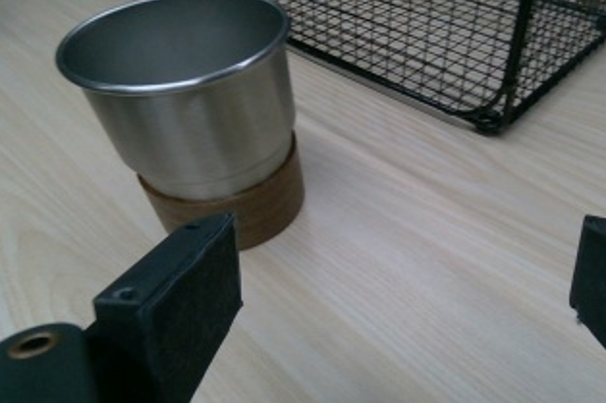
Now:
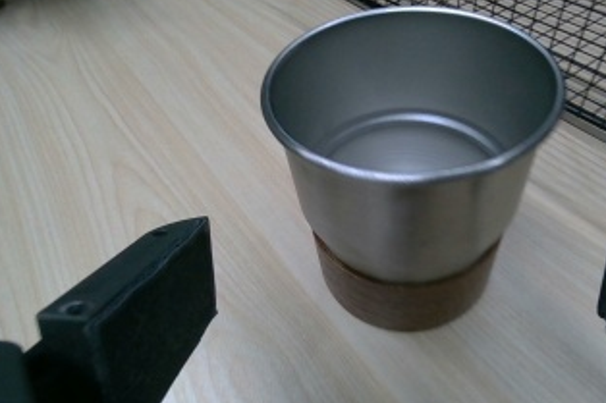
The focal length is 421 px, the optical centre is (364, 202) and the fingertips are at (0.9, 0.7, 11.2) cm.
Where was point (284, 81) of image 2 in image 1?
[84, 50]
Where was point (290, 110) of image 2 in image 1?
[94, 74]
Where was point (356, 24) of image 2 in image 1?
[144, 8]
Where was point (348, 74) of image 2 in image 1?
[148, 49]
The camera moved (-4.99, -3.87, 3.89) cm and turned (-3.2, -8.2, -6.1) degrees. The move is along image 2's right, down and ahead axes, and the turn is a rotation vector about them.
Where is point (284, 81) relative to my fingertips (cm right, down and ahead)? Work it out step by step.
Match in image 1: (84, 50)
Lens distortion: small
With the camera's turn undone = (84, 50) rotated by (3.2, 8.2, 6.1) degrees = (176, 11)
Parallax in x = 176 − 284 = -108 px
Pixels from centre = 176 − 364 = -188 px
Depth = (focal length × move right − pixels from centre × move ahead) ÷ parallax = (421 × (-4.99) − (-188) × 3.89) ÷ (-108) = (-2100.79 − (-731.32)) ÷ (-108) = -1369.47 ÷ (-108) = 12.7 cm
Right of the camera = (x − centre x) × depth ÷ focal length = (284 − 364) × 12.7 ÷ 421 = -2.4 cm
Down from the camera = (y − centre y) × depth ÷ focal length = (81 − 202) × 12.7 ÷ 421 = -3.7 cm
Offset = (right, down, depth) − fingertips = (-2.4, -3.7, 12.7) − (0.9, 0.7, 11.2) = (-3.3, -4.4, 1.5) cm
Would the fingertips close on that exact spot? no
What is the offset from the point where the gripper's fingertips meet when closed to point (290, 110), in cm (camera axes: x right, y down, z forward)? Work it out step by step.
Match in image 1: (94, 74)
Lens distortion: small
With the camera's turn undone = (94, 74) rotated by (3.2, 8.2, 6.1) degrees = (183, 35)
Parallax in x = 183 − 290 = -107 px
Pixels from centre = 183 − 364 = -181 px
Depth = (focal length × move right − pixels from centre × move ahead) ÷ parallax = (421 × (-4.99) − (-181) × 3.89) ÷ (-107) = (-2100.79 − (-704.09)) ÷ (-107) = -1396.7 ÷ (-107) = 13.1 cm
Right of the camera = (x − centre x) × depth ÷ focal length = (290 − 364) × 13.1 ÷ 421 = -2.3 cm
Down from the camera = (y − centre y) × depth ÷ focal length = (110 − 202) × 13.1 ÷ 421 = -2.9 cm
Offset = (right, down, depth) − fingertips = (-2.3, -2.9, 13.1) − (0.9, 0.7, 11.2) = (-3.2, -3.6, 1.9) cm
Would the fingertips close on that exact spot? no
